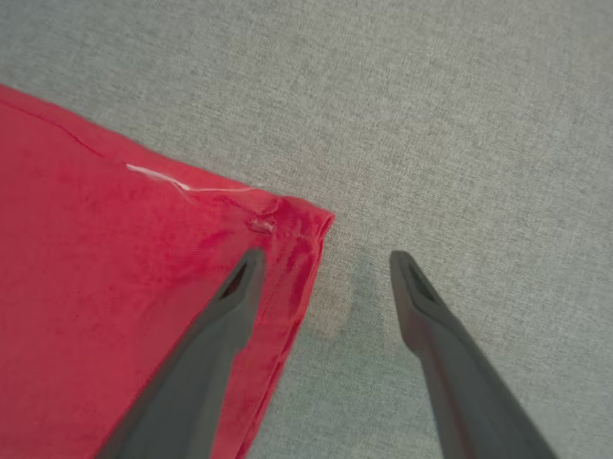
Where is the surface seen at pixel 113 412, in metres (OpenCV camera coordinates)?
(-0.082, 0.078, 0.132)

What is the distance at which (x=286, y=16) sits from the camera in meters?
0.144

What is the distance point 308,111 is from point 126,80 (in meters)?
0.080

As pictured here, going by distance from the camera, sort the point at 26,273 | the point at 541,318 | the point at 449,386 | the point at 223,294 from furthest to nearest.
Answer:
the point at 541,318, the point at 26,273, the point at 223,294, the point at 449,386

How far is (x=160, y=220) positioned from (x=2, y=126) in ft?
0.251

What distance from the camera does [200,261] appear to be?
133 millimetres

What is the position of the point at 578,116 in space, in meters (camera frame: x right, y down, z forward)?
(0.143, -0.060, 0.157)

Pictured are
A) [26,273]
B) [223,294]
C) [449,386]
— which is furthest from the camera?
[26,273]

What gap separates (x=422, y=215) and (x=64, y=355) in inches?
6.64

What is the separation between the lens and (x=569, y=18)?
164 millimetres

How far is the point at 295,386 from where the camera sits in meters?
0.141

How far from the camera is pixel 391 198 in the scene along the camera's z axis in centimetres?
14.5

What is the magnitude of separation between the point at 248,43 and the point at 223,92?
1.02 inches

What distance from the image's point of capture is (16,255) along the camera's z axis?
0.426ft

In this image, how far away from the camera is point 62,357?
0.433 ft

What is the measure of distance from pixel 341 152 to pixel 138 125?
0.089 metres

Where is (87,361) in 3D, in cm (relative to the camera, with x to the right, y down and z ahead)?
(-9.3, 5.6, 13.3)

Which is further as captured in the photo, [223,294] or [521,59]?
[521,59]

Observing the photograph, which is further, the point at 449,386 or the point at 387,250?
the point at 387,250

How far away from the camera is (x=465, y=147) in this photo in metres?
0.150

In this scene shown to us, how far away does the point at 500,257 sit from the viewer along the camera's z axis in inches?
5.89

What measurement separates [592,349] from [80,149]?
262 mm

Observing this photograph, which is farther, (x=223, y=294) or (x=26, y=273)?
(x=26, y=273)
